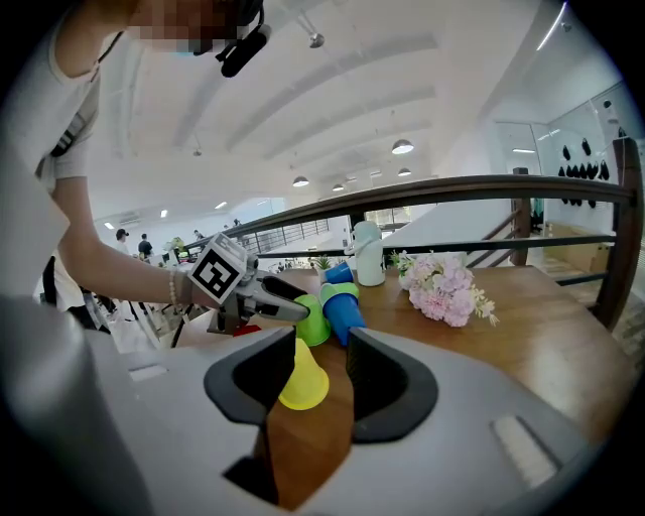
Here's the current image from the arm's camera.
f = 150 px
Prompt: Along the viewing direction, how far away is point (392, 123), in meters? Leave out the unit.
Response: 3.169

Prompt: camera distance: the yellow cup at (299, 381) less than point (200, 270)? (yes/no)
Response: yes

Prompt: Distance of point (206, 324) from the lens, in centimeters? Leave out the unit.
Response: 36.1

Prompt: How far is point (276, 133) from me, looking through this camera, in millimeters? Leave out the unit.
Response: 3395

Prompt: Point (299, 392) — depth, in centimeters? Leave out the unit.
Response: 14.0

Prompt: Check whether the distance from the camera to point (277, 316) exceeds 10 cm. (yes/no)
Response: yes

